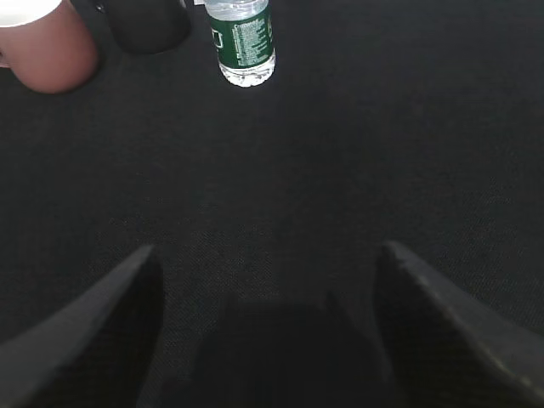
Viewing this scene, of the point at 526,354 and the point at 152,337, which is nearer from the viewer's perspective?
the point at 526,354

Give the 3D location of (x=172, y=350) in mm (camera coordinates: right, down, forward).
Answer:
(-60, 96, 248)

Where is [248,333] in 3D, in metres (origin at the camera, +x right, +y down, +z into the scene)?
(-0.015, 0.087, 0.250)

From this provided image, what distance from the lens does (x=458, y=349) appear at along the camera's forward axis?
0.074 m

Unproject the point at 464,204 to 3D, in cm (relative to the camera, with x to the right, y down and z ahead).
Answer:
(13.2, 1.1, 29.1)

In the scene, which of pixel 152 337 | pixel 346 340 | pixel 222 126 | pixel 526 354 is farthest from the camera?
pixel 222 126

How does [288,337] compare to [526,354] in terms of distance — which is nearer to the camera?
[526,354]

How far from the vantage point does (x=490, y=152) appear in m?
0.317

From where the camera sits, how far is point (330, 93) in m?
0.376

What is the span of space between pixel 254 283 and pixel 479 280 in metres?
0.139

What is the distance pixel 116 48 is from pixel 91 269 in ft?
0.882

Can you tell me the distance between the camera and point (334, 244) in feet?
0.923

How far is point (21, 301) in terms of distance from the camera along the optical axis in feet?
0.908

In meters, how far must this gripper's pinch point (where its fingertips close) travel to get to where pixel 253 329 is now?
0.143

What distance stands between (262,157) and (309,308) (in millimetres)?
130

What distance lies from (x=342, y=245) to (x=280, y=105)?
0.150m

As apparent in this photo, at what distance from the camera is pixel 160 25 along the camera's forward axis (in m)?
0.424

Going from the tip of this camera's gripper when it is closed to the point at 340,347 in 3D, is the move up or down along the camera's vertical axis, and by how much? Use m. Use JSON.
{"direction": "down", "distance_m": 0.065}

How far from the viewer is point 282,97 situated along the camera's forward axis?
37.9 cm

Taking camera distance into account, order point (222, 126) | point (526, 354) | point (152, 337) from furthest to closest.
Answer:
point (222, 126) → point (152, 337) → point (526, 354)

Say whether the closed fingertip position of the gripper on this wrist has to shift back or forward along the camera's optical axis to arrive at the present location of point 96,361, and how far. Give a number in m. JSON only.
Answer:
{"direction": "back", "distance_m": 0.044}

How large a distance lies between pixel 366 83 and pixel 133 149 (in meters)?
0.214

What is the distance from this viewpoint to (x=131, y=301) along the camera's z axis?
9.5 cm

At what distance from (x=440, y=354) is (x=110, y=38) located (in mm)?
481

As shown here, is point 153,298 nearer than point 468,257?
Yes

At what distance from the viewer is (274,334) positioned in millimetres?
248

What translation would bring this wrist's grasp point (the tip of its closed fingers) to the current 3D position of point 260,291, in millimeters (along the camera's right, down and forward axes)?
(-7, 40, 144)
